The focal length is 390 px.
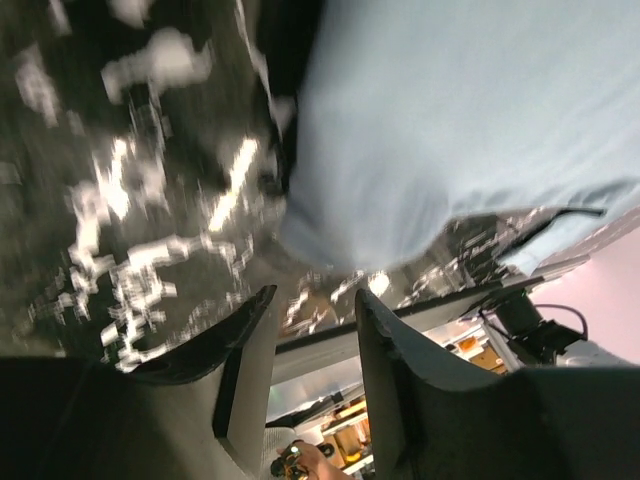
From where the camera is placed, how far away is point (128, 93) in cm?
8.6

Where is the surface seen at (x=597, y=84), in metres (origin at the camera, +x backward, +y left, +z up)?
(-0.172, -0.123, 0.071)

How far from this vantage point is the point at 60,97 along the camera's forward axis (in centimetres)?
8.0

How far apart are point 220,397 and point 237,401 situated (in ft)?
0.047

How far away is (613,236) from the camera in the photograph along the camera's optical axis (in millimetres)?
668

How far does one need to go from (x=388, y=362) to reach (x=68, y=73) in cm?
8.8

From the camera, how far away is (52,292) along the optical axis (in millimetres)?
136

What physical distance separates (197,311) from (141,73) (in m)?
0.141

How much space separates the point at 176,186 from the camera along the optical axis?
0.117 meters

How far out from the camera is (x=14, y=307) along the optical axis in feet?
0.439

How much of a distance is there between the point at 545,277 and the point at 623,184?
0.456 m

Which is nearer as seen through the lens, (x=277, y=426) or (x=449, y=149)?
(x=449, y=149)

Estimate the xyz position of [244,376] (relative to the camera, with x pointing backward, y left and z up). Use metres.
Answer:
(-0.085, 0.017, -0.029)

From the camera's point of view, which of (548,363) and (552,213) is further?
(548,363)

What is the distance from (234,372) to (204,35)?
70mm

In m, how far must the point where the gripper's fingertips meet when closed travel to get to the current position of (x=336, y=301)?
0.146

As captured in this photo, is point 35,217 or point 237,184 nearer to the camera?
point 35,217

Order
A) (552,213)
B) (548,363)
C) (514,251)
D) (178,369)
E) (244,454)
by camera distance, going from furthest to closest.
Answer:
(548,363), (514,251), (552,213), (244,454), (178,369)

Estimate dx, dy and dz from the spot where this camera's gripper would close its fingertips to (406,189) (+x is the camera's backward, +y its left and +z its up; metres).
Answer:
(-0.008, -0.036, 0.041)

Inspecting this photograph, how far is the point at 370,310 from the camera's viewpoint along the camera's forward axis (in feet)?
0.372

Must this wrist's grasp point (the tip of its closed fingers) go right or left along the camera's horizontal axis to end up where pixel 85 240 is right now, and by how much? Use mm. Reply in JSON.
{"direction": "left", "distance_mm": 72}

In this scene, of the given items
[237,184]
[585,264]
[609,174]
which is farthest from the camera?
[585,264]

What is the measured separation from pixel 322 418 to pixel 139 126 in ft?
3.560

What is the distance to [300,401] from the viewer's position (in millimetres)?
765

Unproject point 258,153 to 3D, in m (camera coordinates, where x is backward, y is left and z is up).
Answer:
(-0.120, 0.019, 0.028)

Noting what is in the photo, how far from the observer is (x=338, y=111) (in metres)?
0.106

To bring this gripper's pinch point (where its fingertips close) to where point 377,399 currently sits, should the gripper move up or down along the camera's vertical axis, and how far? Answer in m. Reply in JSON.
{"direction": "down", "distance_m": 0.020}
